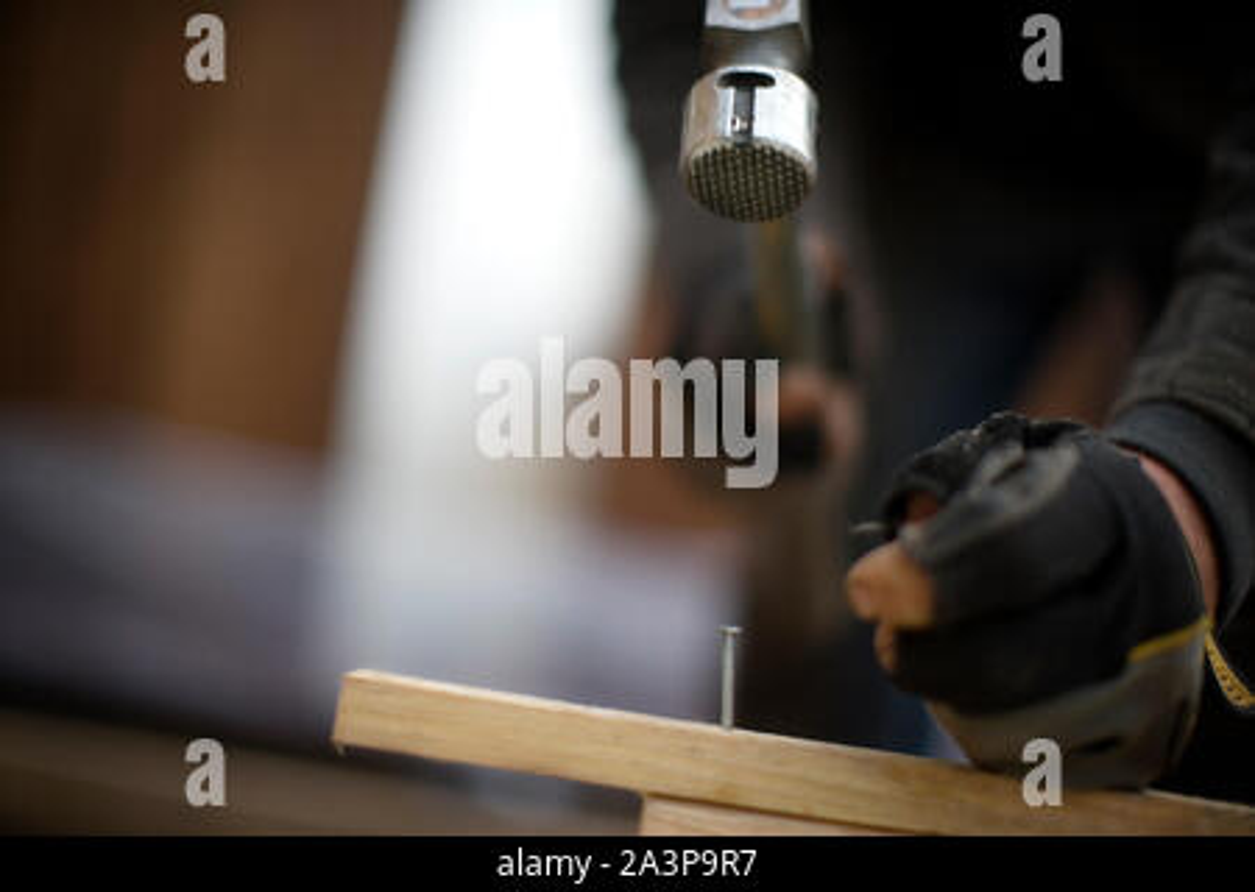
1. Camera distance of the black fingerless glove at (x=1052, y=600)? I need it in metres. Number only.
0.265
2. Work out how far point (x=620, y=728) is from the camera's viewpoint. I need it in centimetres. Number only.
31.9
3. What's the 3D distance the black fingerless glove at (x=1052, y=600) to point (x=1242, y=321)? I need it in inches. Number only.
7.7
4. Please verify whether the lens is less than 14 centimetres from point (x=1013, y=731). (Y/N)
N
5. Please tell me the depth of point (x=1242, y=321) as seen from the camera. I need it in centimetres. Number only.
39.4
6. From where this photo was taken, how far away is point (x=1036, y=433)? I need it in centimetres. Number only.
30.3
